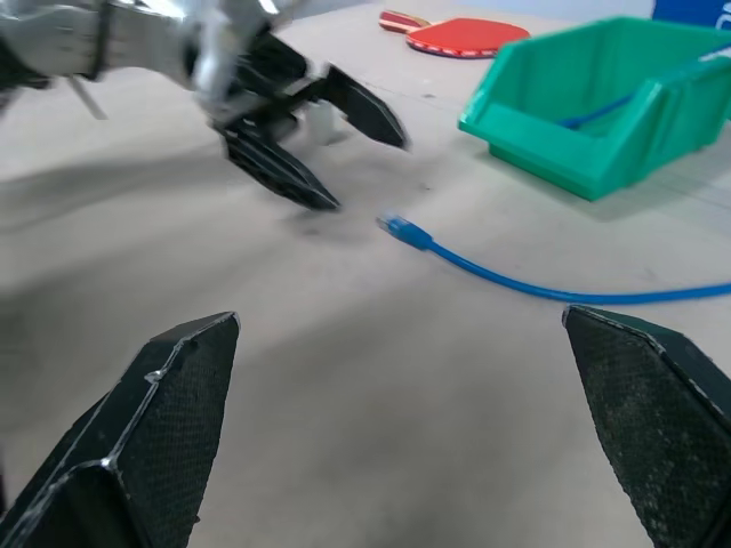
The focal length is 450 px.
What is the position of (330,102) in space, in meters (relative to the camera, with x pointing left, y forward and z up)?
(0.020, 0.312, 0.120)

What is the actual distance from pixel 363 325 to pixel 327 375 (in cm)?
3.2

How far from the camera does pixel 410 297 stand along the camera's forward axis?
21.9 centimetres

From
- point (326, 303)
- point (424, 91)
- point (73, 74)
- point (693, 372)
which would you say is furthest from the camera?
point (424, 91)

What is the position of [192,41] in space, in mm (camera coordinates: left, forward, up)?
(99, 264, 138)

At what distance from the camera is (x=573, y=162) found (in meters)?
0.267

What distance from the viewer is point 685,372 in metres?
0.065

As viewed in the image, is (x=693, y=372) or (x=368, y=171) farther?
(x=368, y=171)

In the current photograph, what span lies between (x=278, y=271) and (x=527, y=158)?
0.176 meters

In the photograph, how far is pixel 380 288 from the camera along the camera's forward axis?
0.226m

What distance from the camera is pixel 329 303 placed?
22.1cm

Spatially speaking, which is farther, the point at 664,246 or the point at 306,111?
the point at 306,111

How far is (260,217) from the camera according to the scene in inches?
11.19

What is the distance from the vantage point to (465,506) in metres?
0.136

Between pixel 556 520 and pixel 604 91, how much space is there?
1.131 ft

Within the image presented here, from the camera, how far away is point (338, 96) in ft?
1.003

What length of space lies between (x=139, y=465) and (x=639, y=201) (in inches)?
11.58

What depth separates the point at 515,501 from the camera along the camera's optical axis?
0.434 ft

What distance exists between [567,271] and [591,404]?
0.484ft

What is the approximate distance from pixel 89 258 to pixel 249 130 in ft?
0.405

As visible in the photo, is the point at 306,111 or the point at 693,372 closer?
the point at 693,372

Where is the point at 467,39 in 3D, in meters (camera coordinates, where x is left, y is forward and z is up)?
(-0.134, 0.556, 0.293)

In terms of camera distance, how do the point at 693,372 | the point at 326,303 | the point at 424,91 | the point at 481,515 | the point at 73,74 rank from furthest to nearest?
the point at 424,91 > the point at 73,74 > the point at 326,303 > the point at 481,515 > the point at 693,372
